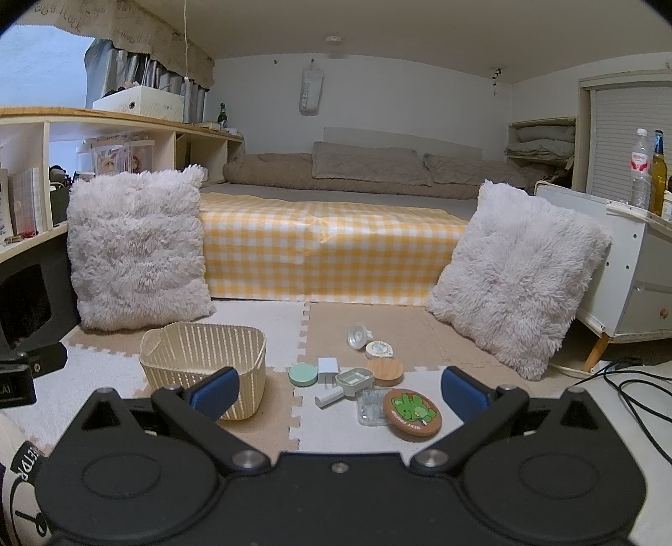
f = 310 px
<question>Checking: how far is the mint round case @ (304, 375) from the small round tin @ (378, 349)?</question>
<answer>Around 6.3 inches</answer>
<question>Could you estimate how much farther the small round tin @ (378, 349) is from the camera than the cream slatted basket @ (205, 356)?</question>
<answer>Around 3.3 inches</answer>
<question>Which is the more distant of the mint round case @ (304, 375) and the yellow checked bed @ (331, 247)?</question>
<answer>The yellow checked bed</answer>
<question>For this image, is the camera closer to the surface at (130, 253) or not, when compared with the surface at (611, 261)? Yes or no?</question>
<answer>No</answer>
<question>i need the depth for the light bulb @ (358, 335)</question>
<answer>Around 25.0 inches</answer>
